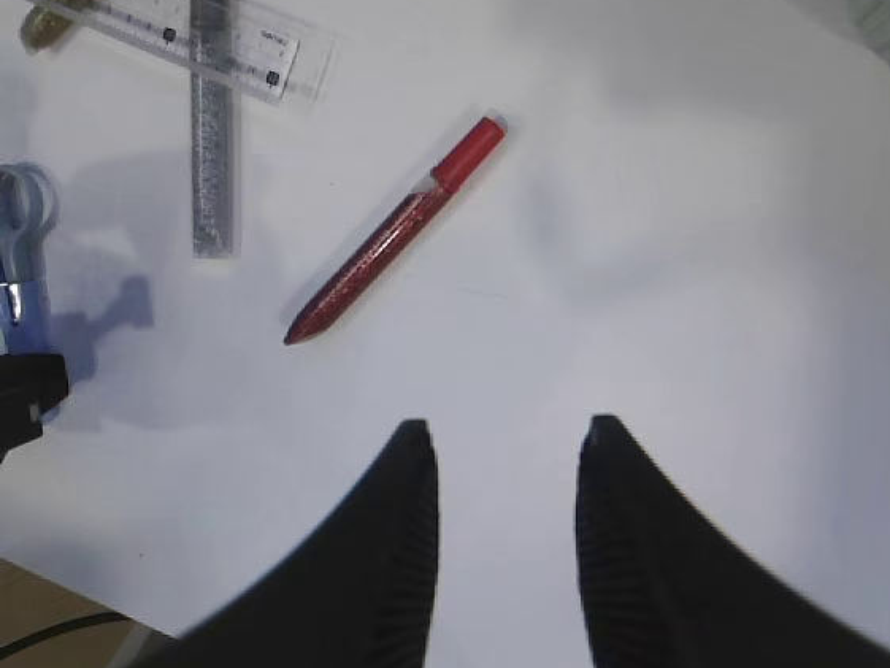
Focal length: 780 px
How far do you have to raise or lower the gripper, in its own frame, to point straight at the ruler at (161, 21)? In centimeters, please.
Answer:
Move the gripper 3.2 cm up.
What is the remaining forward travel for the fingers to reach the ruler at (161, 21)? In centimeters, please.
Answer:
The ruler at (161, 21): 26.3 cm.
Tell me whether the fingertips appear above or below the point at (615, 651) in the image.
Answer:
The fingertips appear above the point at (615, 651) in the image.
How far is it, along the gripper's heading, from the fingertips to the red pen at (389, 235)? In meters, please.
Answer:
That'd be 0.205 m.
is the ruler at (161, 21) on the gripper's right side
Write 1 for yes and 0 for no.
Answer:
0
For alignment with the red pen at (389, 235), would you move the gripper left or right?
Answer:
Hmm, left.
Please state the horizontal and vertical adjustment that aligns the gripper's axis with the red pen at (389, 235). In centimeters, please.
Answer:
It's 4.4 cm left and 4.6 cm down.
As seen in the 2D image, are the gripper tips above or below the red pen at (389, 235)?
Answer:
The gripper tips appear below the red pen at (389, 235) in the 2D image.
